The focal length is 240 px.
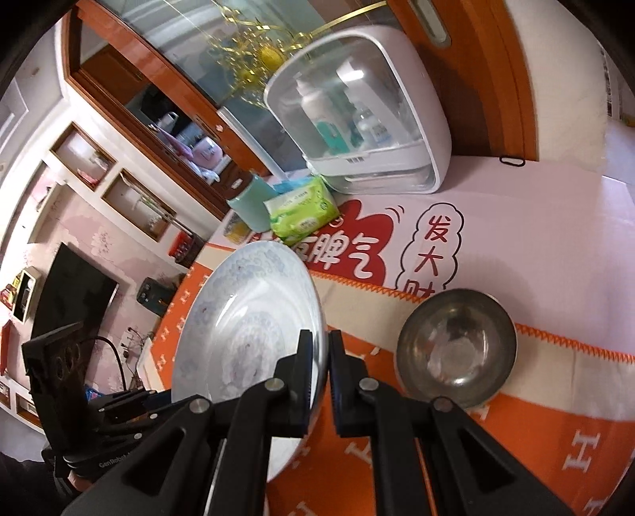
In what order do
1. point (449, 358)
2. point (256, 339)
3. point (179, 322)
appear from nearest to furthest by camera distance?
point (256, 339) < point (449, 358) < point (179, 322)

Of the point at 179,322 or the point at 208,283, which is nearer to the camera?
the point at 208,283

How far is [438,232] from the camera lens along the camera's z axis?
1.100ft

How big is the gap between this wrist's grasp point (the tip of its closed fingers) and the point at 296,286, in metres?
0.04

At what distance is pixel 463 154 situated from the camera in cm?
39.0

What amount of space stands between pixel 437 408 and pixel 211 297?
0.664ft

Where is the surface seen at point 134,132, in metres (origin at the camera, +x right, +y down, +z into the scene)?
(-1.066, -0.815, 0.918)

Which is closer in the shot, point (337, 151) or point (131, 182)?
point (337, 151)

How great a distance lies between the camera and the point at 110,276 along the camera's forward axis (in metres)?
1.42

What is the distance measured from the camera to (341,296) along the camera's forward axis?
0.38m

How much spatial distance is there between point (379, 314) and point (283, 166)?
0.58 metres

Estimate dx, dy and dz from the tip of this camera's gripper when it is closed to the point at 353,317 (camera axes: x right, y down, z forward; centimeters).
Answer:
(4.9, 2.7, 21.5)

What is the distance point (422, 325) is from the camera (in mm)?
229

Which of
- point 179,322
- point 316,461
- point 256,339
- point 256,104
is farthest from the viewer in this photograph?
point 179,322

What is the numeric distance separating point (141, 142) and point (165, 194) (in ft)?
2.05

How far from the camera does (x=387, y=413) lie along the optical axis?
0.06m

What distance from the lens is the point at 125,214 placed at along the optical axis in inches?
55.02

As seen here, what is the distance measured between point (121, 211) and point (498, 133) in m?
2.15

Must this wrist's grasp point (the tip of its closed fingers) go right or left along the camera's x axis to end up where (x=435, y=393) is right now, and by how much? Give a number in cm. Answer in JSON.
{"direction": "right", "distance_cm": 10.5}

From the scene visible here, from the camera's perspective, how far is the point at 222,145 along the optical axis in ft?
2.74

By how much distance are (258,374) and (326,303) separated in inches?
8.98

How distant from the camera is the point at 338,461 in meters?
0.24

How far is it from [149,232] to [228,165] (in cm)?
83.8

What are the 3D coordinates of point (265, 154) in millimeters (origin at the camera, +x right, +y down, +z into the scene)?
(-155, -347, 637)

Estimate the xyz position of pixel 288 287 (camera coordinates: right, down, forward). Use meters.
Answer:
(-0.020, 0.010, 0.163)

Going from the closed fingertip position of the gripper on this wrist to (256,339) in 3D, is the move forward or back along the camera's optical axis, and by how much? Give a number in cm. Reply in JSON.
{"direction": "forward", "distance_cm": 4.9}
